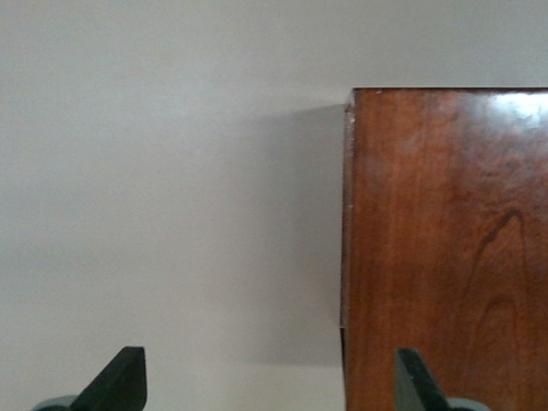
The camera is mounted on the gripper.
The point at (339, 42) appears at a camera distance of five hundred eighty-nine millimetres.
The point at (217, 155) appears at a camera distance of six hundred thirty-eight millimetres.
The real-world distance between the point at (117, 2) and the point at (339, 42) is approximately three hundred twenty-four millimetres.
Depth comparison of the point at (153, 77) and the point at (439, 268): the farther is the point at (153, 77).
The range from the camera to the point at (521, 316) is four hundred eight millimetres.
